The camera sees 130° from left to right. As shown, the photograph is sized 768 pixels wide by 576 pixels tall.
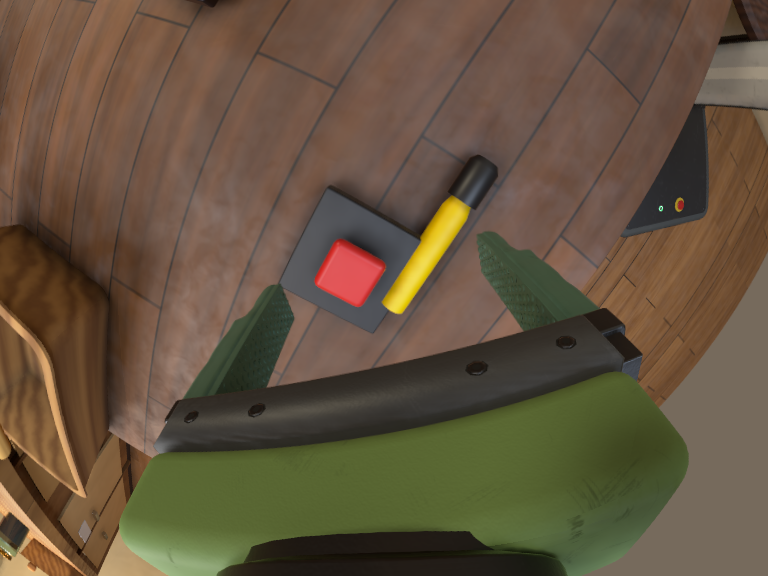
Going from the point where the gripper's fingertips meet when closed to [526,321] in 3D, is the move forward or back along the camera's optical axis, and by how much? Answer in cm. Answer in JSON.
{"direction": "back", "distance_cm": 6.4}

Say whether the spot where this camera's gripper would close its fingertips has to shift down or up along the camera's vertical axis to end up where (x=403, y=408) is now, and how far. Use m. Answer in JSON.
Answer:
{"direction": "down", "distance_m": 0.029}

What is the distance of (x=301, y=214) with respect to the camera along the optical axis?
11.20 inches

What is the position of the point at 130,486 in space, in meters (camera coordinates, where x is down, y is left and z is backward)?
(1.669, 2.132, -1.934)

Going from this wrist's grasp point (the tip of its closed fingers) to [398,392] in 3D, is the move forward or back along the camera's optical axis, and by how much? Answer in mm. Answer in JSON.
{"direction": "back", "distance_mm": 119}

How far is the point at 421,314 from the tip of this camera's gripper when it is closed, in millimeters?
148

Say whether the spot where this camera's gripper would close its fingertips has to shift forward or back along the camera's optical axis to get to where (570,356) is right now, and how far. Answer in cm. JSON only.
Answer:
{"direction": "back", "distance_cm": 12.4}

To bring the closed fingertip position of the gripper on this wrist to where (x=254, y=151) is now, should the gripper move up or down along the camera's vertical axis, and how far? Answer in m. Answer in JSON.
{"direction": "up", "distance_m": 0.112}

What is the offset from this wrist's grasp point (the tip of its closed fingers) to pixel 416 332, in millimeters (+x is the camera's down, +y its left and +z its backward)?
(50, -34, -148)

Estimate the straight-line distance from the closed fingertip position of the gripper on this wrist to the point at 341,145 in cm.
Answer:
13.8

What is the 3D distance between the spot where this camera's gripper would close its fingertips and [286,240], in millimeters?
144

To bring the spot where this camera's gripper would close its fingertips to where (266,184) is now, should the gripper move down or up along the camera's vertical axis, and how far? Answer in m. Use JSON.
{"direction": "up", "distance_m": 0.084}

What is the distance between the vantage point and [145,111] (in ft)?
0.78

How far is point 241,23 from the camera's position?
210mm

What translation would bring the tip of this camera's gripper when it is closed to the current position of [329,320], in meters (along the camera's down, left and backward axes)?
(0.037, 0.052, -0.143)

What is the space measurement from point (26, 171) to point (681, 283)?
2.15 metres

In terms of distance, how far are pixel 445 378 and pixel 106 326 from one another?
17.60 inches

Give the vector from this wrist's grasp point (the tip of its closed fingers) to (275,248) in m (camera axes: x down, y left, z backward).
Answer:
(-0.031, 0.098, -0.112)

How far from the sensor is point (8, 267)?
0.681ft

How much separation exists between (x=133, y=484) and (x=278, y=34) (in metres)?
3.29
